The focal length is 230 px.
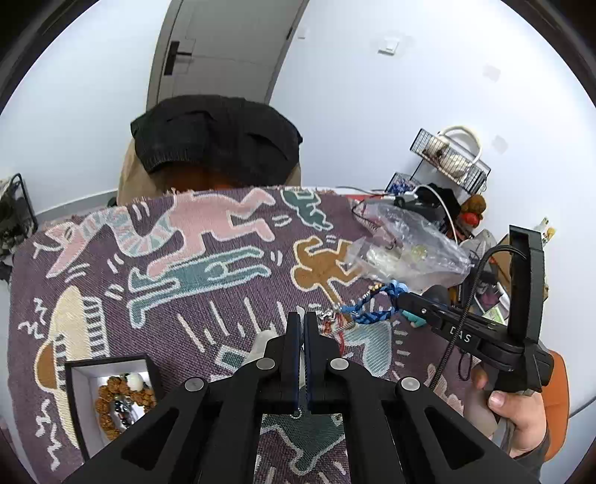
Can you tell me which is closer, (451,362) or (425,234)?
(451,362)

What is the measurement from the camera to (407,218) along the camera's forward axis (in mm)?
461

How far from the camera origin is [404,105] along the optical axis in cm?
71.8

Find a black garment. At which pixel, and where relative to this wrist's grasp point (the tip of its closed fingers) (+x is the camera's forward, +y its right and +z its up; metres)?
(216, 138), offset (0.367, -0.211, 0.341)

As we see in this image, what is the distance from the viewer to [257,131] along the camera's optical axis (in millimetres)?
526

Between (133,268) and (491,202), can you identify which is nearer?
(133,268)

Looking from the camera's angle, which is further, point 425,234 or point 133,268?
point 425,234

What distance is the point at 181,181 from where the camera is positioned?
50.7 cm

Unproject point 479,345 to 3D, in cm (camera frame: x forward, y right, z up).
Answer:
(11.8, 12.8, -6.2)

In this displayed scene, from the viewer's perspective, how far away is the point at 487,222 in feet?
1.966

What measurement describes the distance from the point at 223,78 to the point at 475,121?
142.0 cm

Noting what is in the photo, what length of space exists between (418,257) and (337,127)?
913 mm

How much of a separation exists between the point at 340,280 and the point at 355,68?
3.548ft

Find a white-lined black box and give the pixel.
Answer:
(112,395)

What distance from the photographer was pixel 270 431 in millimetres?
197

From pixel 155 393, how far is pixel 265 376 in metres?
0.151

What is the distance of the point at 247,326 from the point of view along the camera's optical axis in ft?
0.921

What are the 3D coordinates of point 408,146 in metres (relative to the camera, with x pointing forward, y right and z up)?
(0.772, 0.440, 0.456)

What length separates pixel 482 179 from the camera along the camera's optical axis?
21.18 inches
